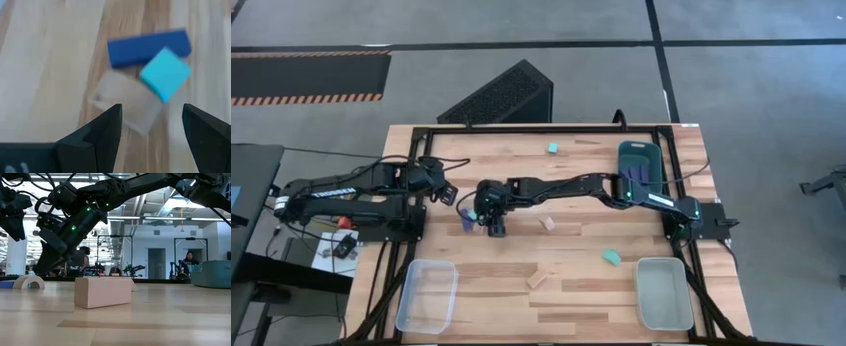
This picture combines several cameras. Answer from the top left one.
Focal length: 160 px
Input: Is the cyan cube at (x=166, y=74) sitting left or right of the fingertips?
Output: Right.
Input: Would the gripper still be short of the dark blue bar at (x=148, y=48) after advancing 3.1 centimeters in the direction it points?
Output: Yep.
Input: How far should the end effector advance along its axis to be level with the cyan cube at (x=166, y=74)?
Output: 3.0 centimeters.
